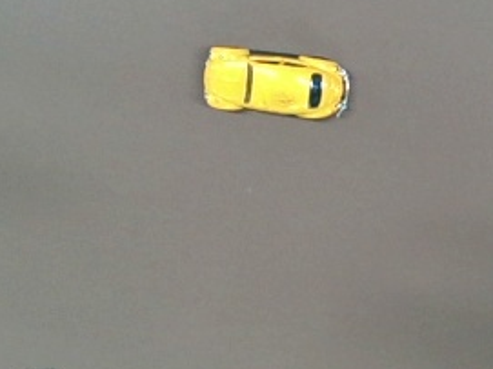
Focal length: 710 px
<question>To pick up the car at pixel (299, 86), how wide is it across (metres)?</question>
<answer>0.047 metres.</answer>
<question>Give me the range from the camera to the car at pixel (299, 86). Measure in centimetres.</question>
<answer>51.5 centimetres.</answer>
